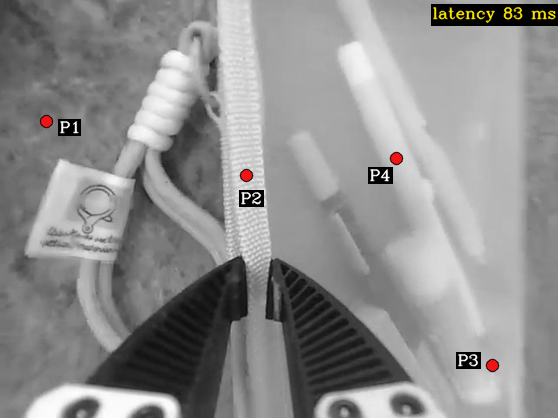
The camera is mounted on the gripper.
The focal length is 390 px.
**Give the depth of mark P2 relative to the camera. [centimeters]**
13.3 centimetres

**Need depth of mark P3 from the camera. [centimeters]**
19.6 centimetres

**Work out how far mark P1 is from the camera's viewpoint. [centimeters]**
13.5 centimetres

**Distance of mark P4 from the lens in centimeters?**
17.6 centimetres

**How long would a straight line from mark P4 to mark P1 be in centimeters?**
13.8 centimetres

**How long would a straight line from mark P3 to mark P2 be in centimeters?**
15.9 centimetres

